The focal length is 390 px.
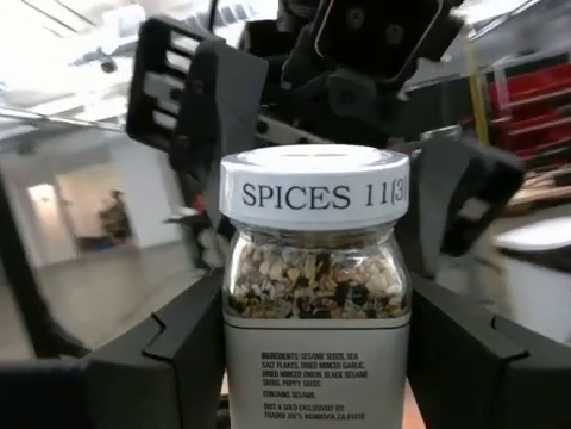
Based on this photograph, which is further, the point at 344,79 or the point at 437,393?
the point at 344,79

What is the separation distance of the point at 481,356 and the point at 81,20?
4663 millimetres

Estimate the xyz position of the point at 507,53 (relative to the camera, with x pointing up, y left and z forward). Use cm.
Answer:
(194.5, -267.1, 471.6)

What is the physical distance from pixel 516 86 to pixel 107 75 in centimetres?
476.9

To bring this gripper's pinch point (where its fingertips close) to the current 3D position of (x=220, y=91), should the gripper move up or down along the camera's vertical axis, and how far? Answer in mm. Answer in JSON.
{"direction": "up", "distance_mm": 68}

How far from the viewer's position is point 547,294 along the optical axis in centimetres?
192.1

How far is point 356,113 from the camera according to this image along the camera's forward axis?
186mm

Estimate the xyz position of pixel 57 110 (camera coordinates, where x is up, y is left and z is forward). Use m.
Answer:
(1.170, 2.563, 4.201)

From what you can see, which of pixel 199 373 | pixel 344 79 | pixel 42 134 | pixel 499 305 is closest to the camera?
pixel 199 373

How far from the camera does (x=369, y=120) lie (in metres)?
0.19

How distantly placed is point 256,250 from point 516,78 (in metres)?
5.54

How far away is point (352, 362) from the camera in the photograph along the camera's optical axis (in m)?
0.08

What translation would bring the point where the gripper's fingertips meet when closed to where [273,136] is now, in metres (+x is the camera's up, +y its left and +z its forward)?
(0.055, 0.012, 0.069)

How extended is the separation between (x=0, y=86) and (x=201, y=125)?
16.159 ft

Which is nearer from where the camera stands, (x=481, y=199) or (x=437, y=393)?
(x=437, y=393)

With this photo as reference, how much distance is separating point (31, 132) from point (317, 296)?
5.45 m

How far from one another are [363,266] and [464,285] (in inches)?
123.43

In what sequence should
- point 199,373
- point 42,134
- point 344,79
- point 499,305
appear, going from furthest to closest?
point 42,134, point 499,305, point 344,79, point 199,373

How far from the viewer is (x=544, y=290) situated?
75.67 inches

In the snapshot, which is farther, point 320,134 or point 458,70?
point 458,70

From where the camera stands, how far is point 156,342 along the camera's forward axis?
0.06 meters

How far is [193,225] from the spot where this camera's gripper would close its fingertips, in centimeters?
414.5

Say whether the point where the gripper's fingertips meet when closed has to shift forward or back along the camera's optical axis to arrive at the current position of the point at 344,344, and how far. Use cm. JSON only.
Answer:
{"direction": "back", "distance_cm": 2.6}

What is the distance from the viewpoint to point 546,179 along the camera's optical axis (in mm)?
2241

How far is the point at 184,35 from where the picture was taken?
162 mm

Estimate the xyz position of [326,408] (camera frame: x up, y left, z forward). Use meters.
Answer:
(-0.043, -0.009, 0.086)

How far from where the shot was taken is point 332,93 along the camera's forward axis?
18.2 centimetres
